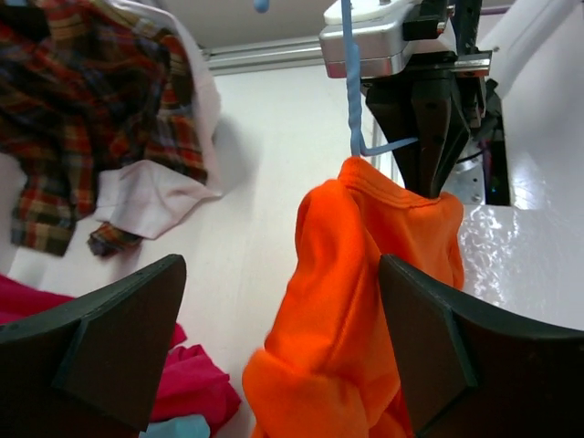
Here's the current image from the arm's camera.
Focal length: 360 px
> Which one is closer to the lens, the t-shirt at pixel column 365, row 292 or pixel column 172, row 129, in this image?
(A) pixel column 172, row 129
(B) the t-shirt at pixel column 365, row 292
(B) the t-shirt at pixel column 365, row 292
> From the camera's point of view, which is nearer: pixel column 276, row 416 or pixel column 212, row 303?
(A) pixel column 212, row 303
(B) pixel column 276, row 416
(B) pixel column 276, row 416
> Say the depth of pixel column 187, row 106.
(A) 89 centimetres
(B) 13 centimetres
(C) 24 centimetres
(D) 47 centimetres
(D) 47 centimetres
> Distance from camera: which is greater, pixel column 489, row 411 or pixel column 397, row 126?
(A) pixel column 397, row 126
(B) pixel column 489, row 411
(A) pixel column 397, row 126
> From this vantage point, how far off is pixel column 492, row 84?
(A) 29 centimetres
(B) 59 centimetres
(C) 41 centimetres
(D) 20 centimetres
(C) 41 centimetres
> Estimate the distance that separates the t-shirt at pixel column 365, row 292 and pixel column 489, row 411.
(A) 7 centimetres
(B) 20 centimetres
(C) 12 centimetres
(A) 7 centimetres
